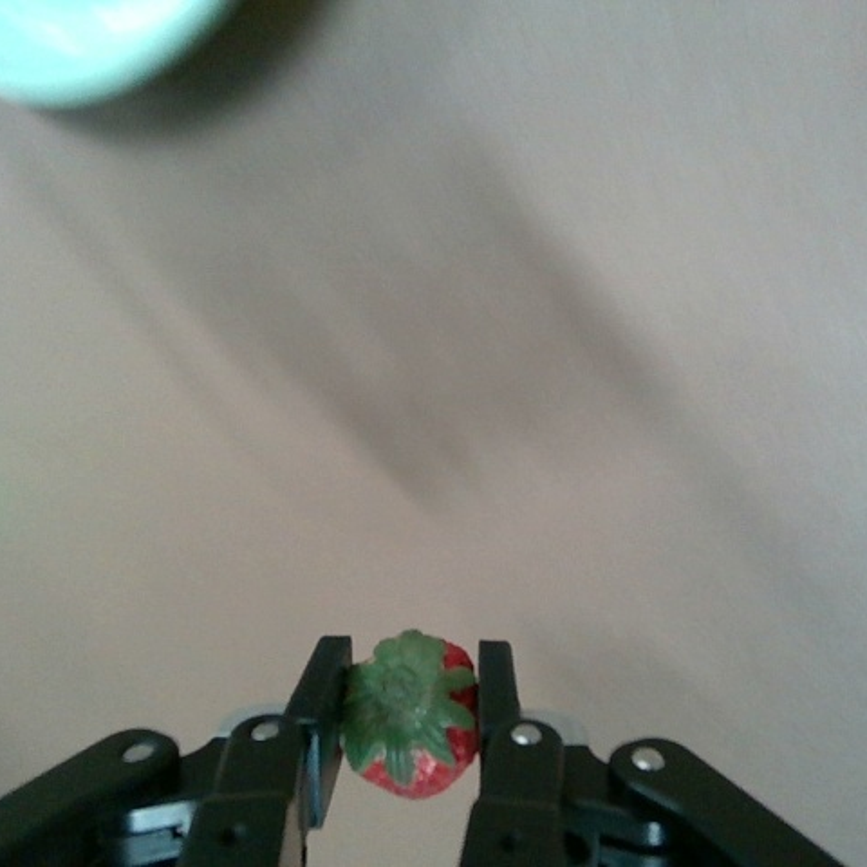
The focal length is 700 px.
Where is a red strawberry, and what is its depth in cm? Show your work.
Location: (409, 708)
Endpoints: (410, 631), (410, 797)
Apparent size = 797 − 631 = 166 px
Physical size ≈ 3.2 cm
Depth = focal length × physical size / apparent size = 700 × 3.2 / 166 = 13.5 cm
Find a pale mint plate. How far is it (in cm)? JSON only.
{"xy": [37, 53], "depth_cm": 21.5}
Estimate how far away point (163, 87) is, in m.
0.22
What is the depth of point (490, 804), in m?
0.09
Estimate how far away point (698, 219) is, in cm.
18.1
